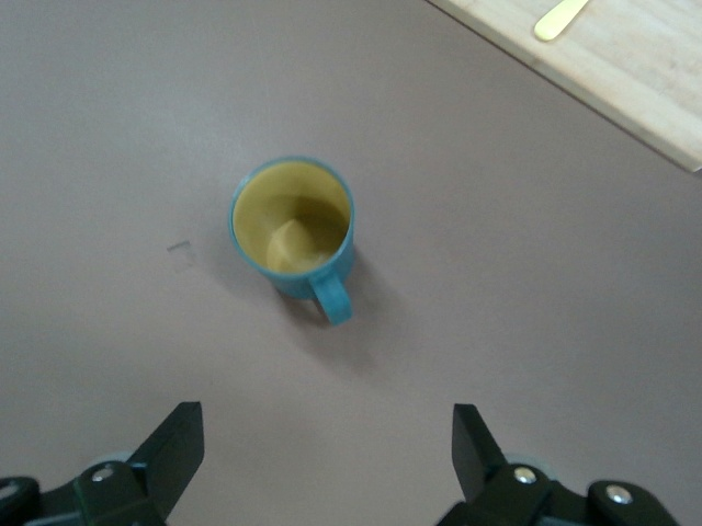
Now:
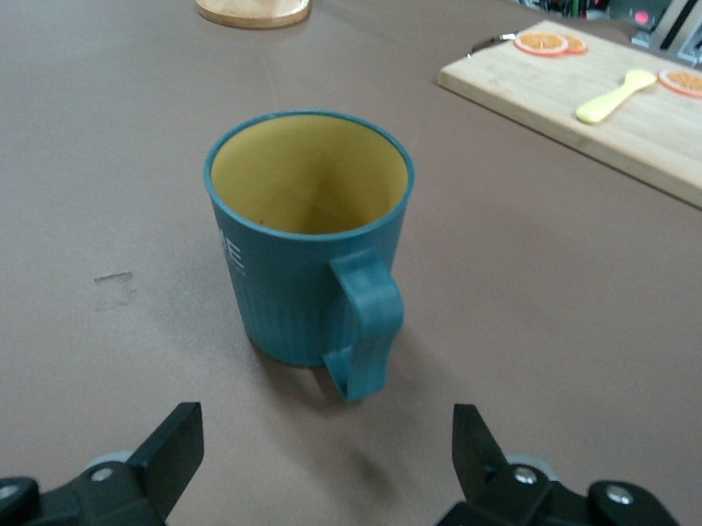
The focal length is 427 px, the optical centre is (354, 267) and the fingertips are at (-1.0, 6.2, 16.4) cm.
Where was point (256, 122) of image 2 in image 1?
[255, 173]
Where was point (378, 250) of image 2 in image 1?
[335, 269]
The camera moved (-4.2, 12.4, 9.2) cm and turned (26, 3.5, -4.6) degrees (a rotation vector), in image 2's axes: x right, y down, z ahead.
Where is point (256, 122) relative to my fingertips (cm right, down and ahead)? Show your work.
In image 1: (255, 173)
Lens distortion: small
With the camera's turn undone = (255, 173) rotated by (-26, -3.5, 4.6) degrees = (227, 361)
Shift in y = 361 - 122 = 239 px
Pixels from centre = 361 - 267 = 94 px
Depth = (focal length * move down - pixels from centre * move ahead) / shift = (427 * 12.4 - 94 * 9.2) / 239 = (5294.8 - 864.8) / 239 = 4430 / 239 = 18.5 cm
Right of the camera = (x - centre x) * depth / focal length = (256 - 354) * 18.5 / 427 = -4.2 cm
Down from the camera = (y - centre y) * depth / focal length = (122 - 267) * 18.5 / 427 = -6.3 cm
From the fingertips = (right, down, depth) - fingertips = (-4.2, -6.3, 18.5) - (-1.0, 6.2, 16.4) = (-3.2, -12.5, 2.1) cm
Would closing now pinch that exact spot? no
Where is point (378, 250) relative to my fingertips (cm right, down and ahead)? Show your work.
In image 1: (335, 269)
Lens distortion: small
With the camera's turn undone = (335, 269) rotated by (-26, -3.5, 4.6) degrees = (296, 475)
Shift in y = 475 - 250 = 225 px
Pixels from centre = 475 - 267 = 208 px
Depth = (focal length * move down - pixels from centre * move ahead) / shift = (427 * 12.4 - 208 * 9.2) / 225 = (5294.8 - 1913.6) / 225 = 3381.2 / 225 = 15.0 cm
Right of the camera = (x - centre x) * depth / focal length = (378 - 354) * 15.0 / 427 = 0.8 cm
Down from the camera = (y - centre y) * depth / focal length = (250 - 267) * 15.0 / 427 = -0.6 cm
From the fingertips = (right, down, depth) - fingertips = (0.8, -0.6, 15.0) - (-1.0, 6.2, 16.4) = (1.8, -6.8, -1.4) cm
Would closing now pinch that exact spot? no
